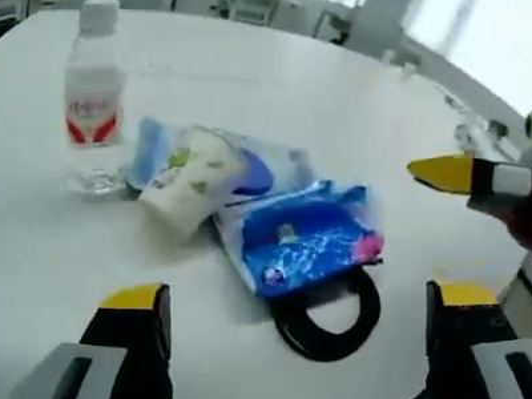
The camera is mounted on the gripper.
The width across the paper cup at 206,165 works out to 0.055 m.
